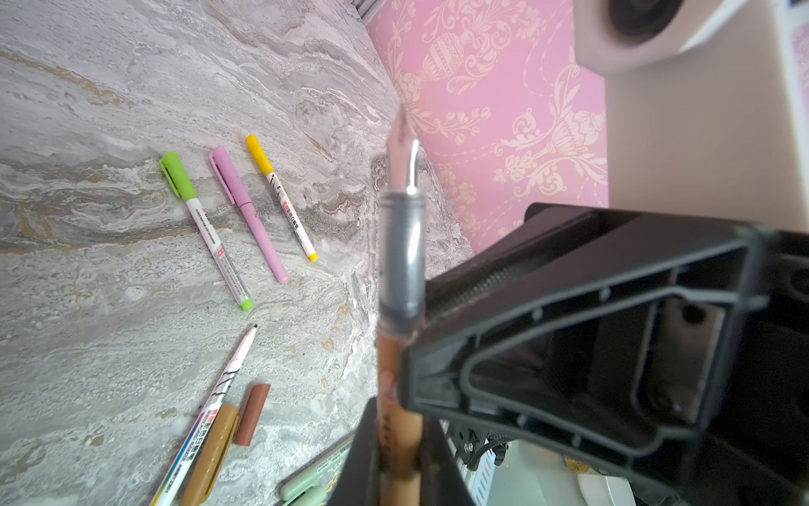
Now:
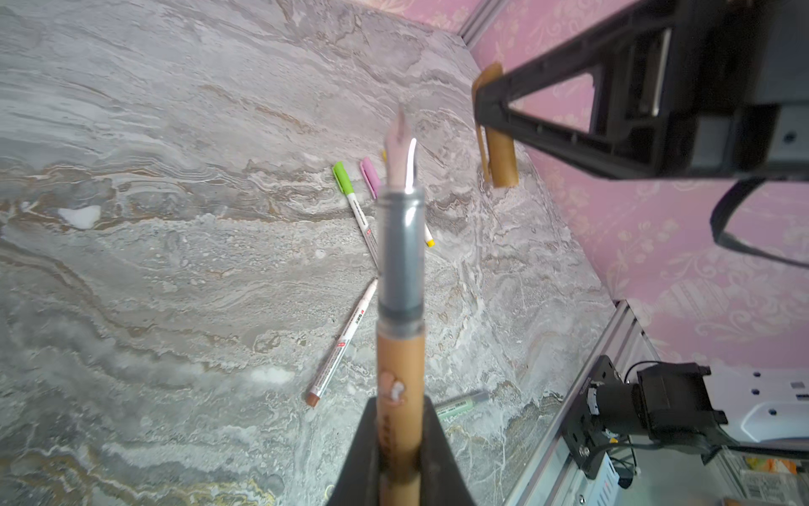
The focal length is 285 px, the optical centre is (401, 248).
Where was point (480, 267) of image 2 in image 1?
[373, 278]
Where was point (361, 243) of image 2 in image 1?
[210, 268]
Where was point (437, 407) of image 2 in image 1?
[319, 460]
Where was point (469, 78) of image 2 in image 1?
[363, 58]
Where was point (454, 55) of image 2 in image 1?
[347, 27]
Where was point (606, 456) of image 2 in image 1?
[485, 441]
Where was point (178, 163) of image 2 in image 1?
out of view
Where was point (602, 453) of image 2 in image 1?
[483, 442]
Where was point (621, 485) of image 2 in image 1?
[496, 464]
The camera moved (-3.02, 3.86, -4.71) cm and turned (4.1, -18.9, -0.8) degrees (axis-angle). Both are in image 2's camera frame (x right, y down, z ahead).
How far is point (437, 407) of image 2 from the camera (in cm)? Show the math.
Same point in image 1: (319, 460)
Lens distortion: small, but non-square pixels can throw off triangulation
Depth by eye ~ 30.1 cm
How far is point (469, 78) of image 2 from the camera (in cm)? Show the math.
Same point in image 1: (363, 58)
Lens distortion: small, but non-square pixels can throw off triangulation
Depth by eye ~ 64.8 cm
